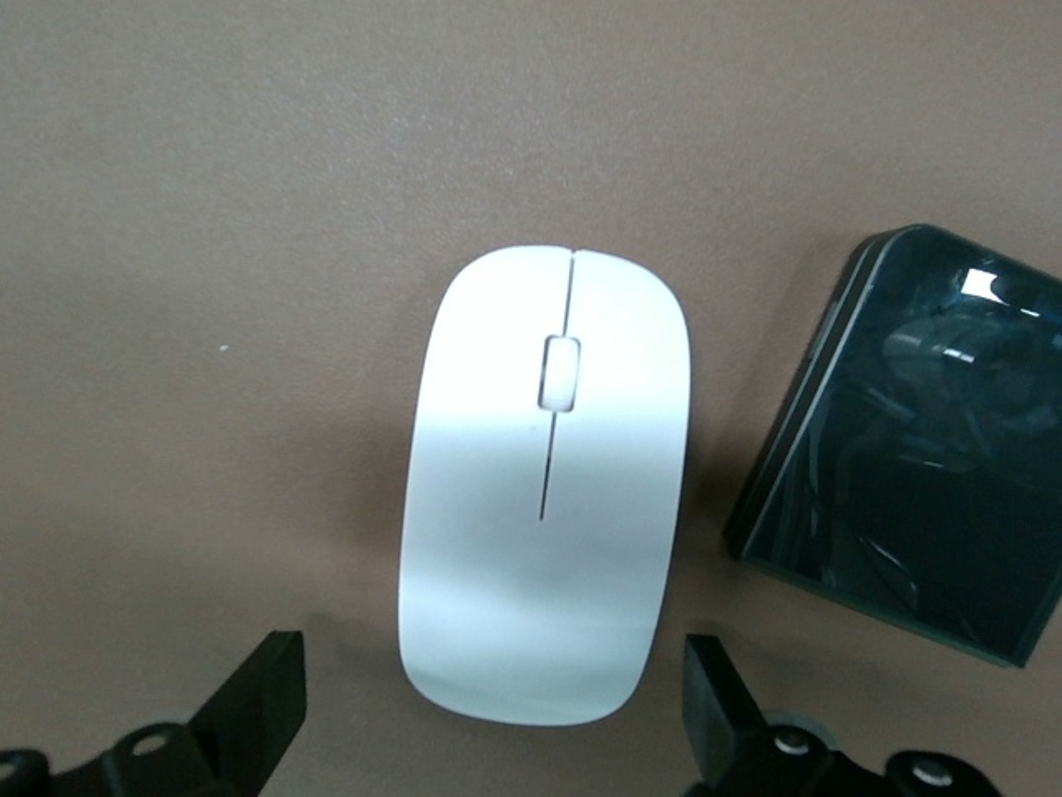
How wide is the mouse from the gripper's point of view?
5.7 cm
Can u tell how long the mouse is
10.8 cm
